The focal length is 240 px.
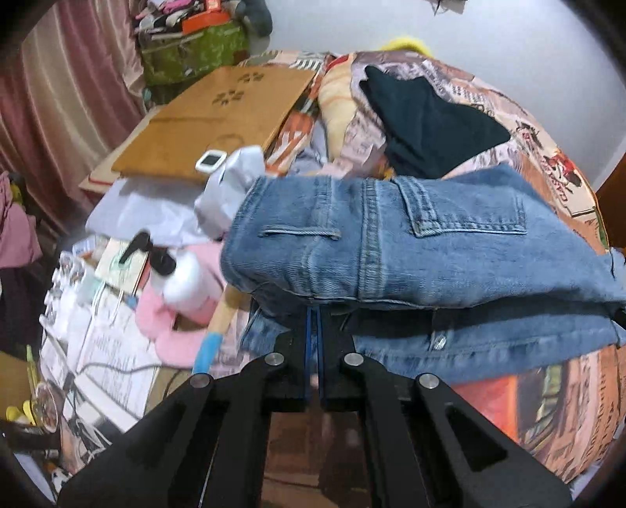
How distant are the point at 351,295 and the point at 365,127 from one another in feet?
1.166

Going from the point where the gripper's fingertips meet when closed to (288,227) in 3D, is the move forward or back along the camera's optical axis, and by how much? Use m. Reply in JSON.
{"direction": "forward", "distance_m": 0.021}

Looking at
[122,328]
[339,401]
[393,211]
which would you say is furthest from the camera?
[122,328]

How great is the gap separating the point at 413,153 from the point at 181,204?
0.425 metres

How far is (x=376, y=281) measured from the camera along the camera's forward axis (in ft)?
0.392

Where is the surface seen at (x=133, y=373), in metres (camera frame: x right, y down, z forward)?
(-0.295, 0.197, 0.271)

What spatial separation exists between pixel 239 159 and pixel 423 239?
10.95 inches

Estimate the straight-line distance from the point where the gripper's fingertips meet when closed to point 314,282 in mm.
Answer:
20

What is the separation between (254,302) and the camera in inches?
7.51

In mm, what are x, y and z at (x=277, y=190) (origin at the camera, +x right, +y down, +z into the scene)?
(-29, -49, 186)

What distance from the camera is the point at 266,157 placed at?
39.9 centimetres

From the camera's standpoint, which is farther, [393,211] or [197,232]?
[197,232]

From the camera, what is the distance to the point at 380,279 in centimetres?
11.9

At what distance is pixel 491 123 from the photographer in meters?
0.313

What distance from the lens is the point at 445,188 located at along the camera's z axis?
6.50 inches

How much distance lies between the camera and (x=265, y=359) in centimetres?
7.4

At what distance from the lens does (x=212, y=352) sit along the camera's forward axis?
181mm

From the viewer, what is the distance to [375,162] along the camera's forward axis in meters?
0.334

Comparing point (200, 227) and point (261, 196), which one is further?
point (200, 227)

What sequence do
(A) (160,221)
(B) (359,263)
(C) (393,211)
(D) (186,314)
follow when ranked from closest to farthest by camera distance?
(B) (359,263) → (C) (393,211) → (D) (186,314) → (A) (160,221)

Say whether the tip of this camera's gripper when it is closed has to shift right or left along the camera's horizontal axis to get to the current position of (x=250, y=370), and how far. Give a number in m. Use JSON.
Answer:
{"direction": "left", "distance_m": 0.020}

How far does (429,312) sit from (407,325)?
17 millimetres

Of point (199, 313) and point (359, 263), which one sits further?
point (199, 313)

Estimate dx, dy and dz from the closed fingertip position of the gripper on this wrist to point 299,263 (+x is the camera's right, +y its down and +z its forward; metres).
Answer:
(-0.008, -0.029, 0.000)

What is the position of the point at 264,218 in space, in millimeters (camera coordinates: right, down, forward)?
(-35, -24, 164)

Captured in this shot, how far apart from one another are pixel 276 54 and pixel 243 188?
798mm

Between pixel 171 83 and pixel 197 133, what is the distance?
47.17 inches
